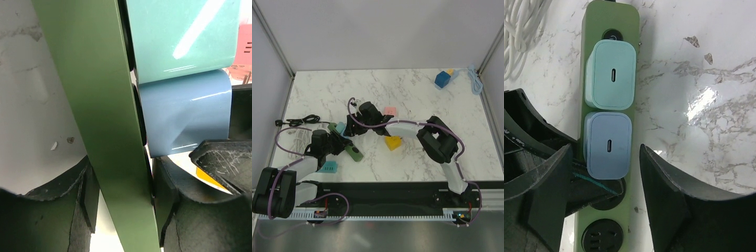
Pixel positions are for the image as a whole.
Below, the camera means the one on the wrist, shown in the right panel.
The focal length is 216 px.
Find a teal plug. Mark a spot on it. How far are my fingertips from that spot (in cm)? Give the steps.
Where the fingertips would meet: pixel (605, 150), depth: about 14.9 cm
Teal plug: pixel (610, 75), depth: about 13.5 cm
Ahead = object depth - fingertip depth = 13.5 - 14.9 = -1.4 cm
Right of the fingertips: about 0.3 cm
Down from the fingertips: about -4.9 cm
Total distance = sqrt(ahead^2 + right^2 + down^2) = sqrt((-1.4)^2 + 0.3^2 + (-4.9)^2) = 5.1 cm
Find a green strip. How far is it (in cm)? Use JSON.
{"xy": [610, 18], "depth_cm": 17.1}
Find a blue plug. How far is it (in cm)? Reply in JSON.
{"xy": [608, 145], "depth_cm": 13.5}
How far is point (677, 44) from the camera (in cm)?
18.0
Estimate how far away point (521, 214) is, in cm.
6.3
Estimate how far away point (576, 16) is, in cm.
25.0
